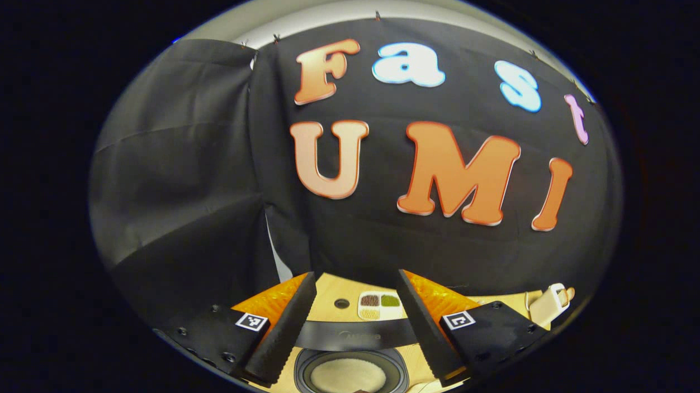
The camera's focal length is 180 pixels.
Okay, the spot at pixel <328, 282> versus the spot at pixel <392, 198>: which one's closer to the camera?
Answer: The spot at pixel <392, 198>.
Tell me the distance between the camera and the spot at pixel <405, 296>. Answer in centimeters.
Answer: 11.3 centimeters.
From the camera's point of view, how much farther is the spot at pixel <251, 103> than the spot at pixel <440, 98>, in centimeters?
Answer: 24.1 centimeters.
Q: distance between the spot at pixel <251, 103> and the spot at pixel <251, 171>, in centimeters?
Answer: 38.0 centimeters.
